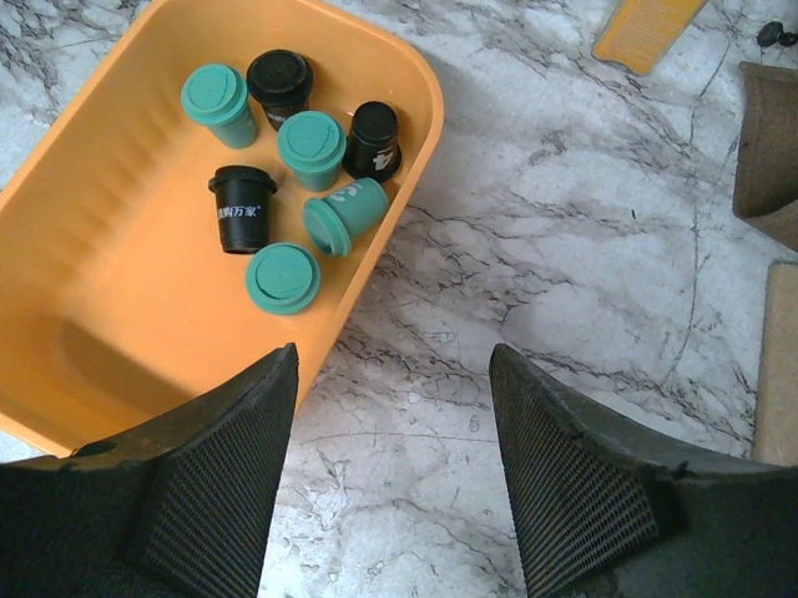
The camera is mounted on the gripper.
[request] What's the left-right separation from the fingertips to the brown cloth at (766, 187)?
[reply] right: 23.8 cm
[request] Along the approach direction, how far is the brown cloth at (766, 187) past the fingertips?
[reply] 17.2 cm
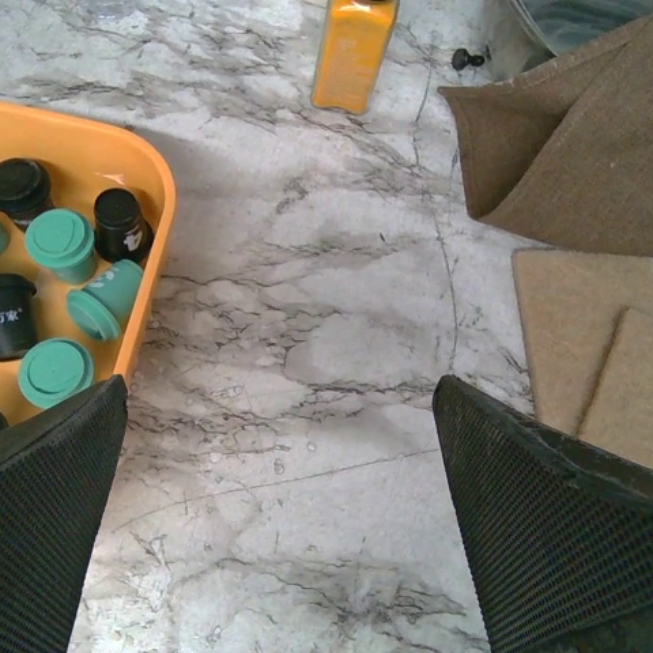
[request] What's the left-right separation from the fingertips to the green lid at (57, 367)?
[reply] left: 11.0 cm
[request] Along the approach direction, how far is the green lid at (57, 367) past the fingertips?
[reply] 7.4 cm
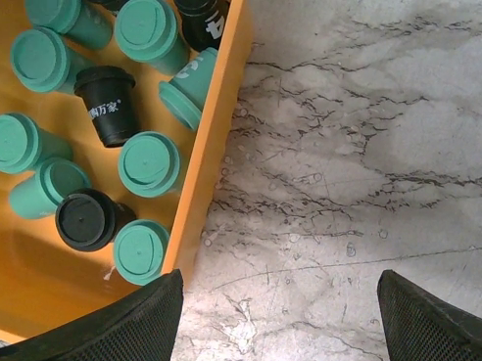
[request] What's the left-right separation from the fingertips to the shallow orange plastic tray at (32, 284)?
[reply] left: 16.4 cm
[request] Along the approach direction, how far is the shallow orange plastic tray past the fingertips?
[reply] 5.7 cm
